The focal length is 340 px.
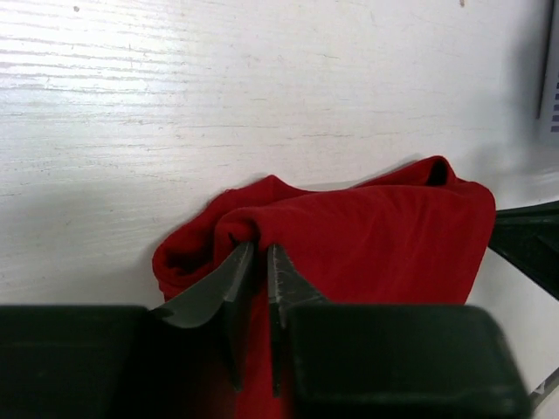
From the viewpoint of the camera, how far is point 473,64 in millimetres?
280

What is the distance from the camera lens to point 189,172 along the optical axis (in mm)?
166

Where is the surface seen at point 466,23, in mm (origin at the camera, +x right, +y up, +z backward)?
(152, 149, -266)

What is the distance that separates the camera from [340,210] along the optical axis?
191 millimetres

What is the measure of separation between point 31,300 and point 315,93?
173mm

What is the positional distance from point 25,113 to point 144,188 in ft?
0.17

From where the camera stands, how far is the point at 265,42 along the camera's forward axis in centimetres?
17.6

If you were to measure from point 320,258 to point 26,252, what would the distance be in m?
0.13

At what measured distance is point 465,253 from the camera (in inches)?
9.83

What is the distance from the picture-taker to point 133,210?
0.15 meters

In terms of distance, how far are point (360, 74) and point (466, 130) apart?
13.5cm

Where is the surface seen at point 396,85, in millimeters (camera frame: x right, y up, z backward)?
(85, 88, -234)

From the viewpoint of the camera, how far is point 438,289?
0.842 feet

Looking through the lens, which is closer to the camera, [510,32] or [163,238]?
[163,238]

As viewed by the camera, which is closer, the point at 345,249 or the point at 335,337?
the point at 335,337

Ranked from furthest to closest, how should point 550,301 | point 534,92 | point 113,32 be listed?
point 550,301 → point 534,92 → point 113,32

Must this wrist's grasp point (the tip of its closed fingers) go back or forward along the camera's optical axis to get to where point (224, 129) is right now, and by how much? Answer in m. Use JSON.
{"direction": "forward", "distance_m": 0.022}

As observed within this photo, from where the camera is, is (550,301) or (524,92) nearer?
(524,92)

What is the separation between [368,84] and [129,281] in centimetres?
18.2

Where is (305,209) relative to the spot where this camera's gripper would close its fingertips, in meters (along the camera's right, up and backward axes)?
(0.022, 0.018, -0.028)

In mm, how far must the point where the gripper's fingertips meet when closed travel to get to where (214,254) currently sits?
27

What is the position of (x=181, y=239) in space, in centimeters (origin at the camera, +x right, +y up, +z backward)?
(-4.4, -1.3, -16.3)

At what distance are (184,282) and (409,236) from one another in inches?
5.67

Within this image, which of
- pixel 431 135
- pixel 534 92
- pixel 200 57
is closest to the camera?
pixel 200 57

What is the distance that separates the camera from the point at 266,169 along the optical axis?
0.19 m

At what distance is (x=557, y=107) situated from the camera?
33.3cm

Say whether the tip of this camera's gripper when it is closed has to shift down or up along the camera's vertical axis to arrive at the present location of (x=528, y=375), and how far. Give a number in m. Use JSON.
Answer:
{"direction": "down", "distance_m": 0.215}
